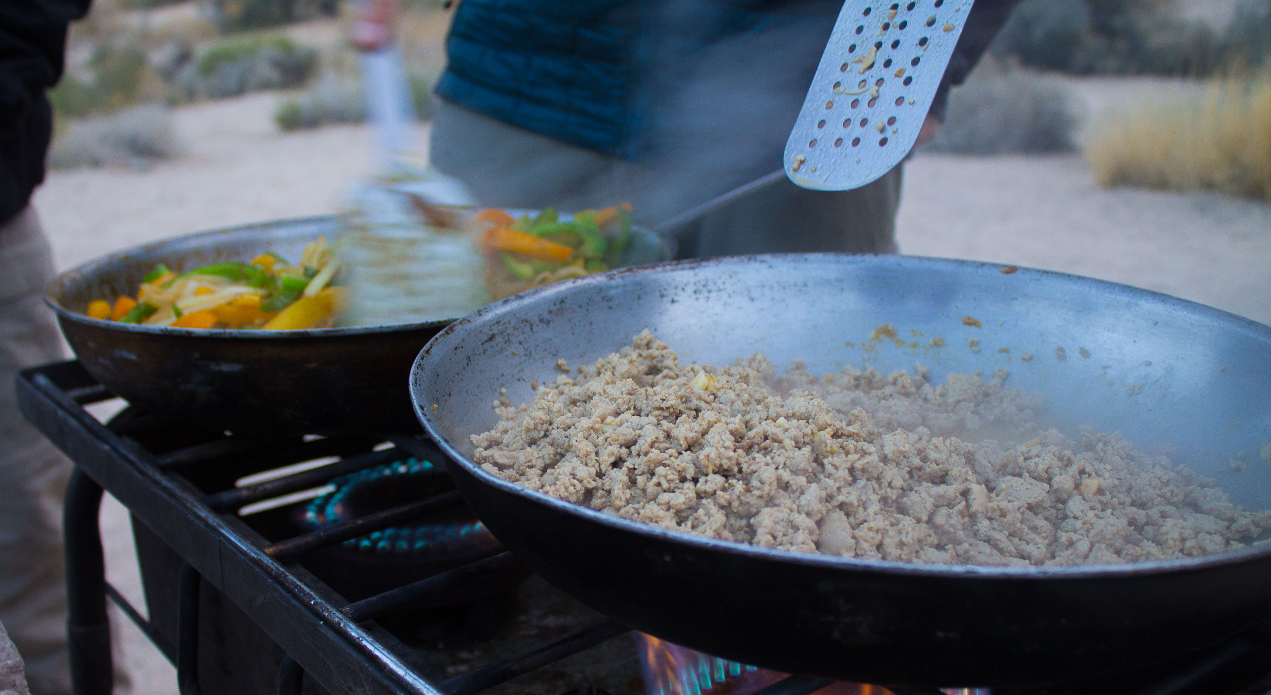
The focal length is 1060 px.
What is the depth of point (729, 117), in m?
0.83
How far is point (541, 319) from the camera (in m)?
0.56
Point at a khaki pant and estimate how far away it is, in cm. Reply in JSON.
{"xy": [662, 189], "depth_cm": 84.5}
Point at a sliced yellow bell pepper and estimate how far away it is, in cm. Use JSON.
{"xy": [309, 310], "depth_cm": 63.4}
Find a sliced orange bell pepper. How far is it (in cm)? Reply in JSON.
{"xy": [524, 244], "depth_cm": 67.2}
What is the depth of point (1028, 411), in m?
0.55
